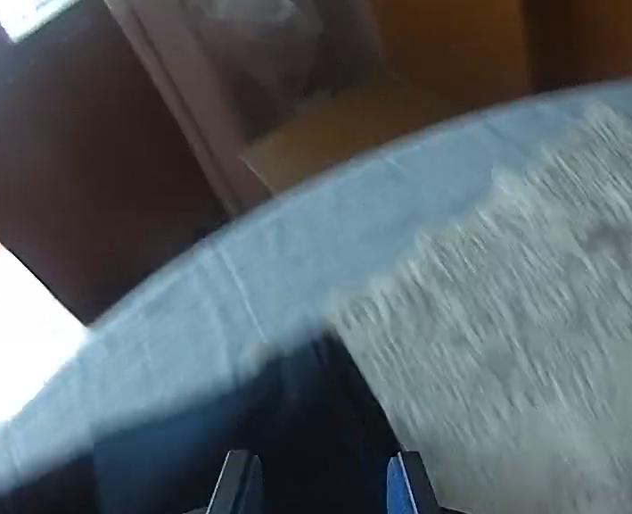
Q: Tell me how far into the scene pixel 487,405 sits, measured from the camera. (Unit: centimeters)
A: 22.6 cm.
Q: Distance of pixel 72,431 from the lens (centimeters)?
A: 28.7 cm.
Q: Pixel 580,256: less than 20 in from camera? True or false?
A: True.
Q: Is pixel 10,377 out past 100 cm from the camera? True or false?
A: True.
